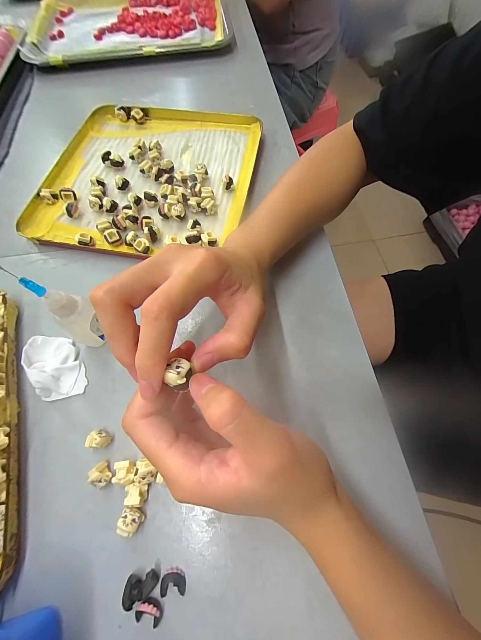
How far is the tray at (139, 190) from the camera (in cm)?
30.7
